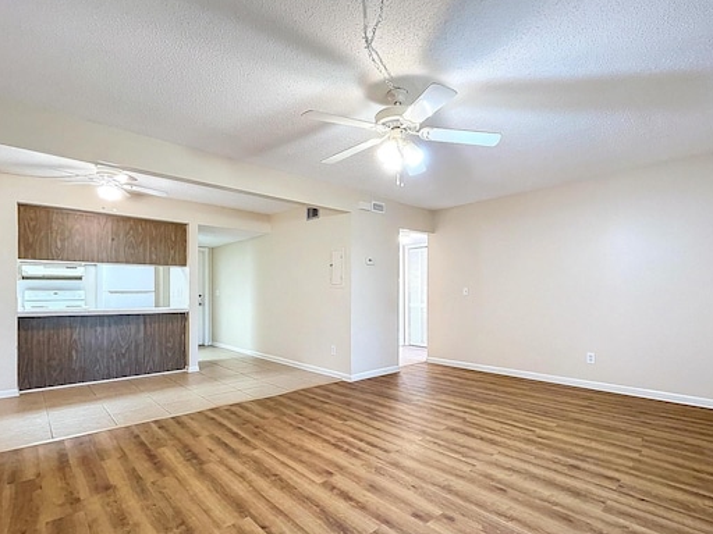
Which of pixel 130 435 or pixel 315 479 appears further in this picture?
pixel 130 435

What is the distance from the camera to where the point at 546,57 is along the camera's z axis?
6.87ft

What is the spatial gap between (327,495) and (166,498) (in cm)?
92

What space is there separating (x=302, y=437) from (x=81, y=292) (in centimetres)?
407

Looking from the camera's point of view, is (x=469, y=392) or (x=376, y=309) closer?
(x=469, y=392)

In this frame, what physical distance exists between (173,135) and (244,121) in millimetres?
736

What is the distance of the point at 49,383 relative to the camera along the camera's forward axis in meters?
4.66

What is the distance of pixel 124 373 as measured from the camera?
17.2 ft

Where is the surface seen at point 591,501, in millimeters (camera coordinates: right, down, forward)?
(1321, 1319, 1935)

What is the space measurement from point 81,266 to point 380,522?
5.20 meters

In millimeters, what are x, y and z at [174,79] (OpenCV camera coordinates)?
(-1117, -1151, 2470)

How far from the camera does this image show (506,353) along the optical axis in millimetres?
5061

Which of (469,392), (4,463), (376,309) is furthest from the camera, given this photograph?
(376,309)

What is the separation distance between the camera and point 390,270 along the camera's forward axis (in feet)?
17.7

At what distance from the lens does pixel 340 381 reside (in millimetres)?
4802

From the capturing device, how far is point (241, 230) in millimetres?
6223

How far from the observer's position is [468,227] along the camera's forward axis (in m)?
5.64

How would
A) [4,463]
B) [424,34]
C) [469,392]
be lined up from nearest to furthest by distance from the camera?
[424,34]
[4,463]
[469,392]

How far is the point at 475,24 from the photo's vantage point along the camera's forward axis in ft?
6.16

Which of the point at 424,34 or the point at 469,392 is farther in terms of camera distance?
the point at 469,392

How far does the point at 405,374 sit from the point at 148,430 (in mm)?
3190

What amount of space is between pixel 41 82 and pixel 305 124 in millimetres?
1655

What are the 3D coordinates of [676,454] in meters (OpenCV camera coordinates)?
(2.30, 1.35, 2.47)
